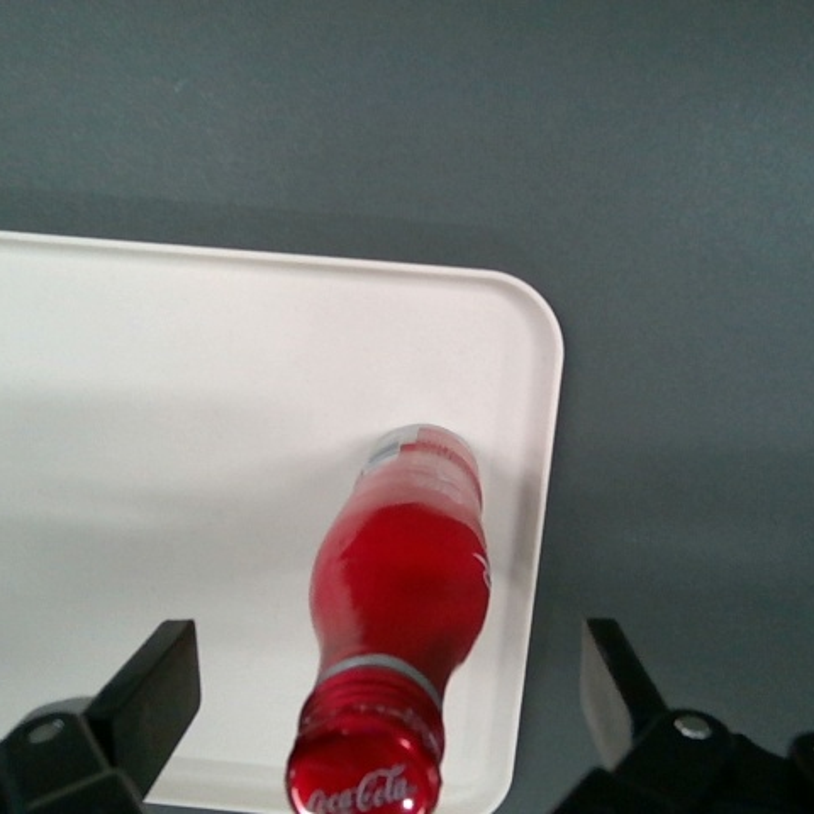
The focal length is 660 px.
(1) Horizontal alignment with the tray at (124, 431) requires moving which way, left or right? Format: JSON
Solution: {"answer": "left"}
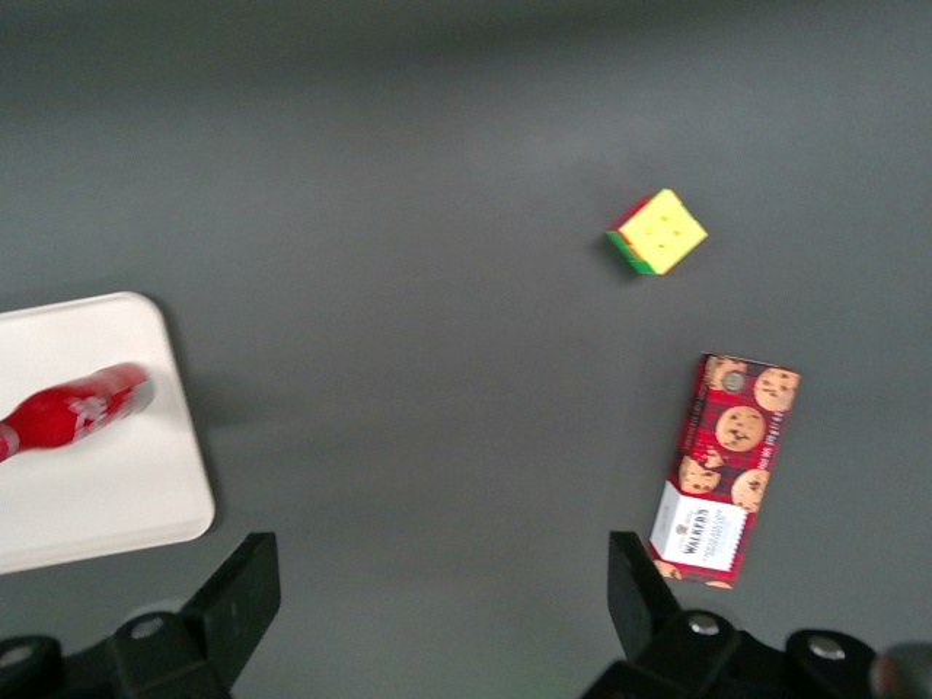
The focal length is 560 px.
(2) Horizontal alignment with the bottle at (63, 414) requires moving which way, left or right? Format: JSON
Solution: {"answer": "left"}
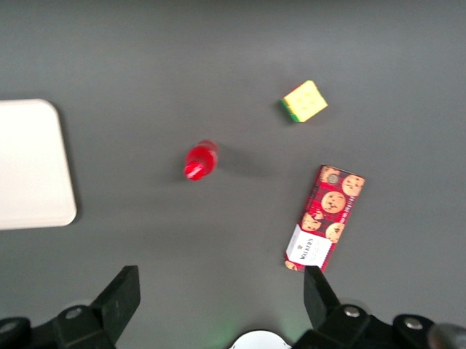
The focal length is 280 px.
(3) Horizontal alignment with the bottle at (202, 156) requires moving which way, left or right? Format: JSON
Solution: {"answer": "left"}
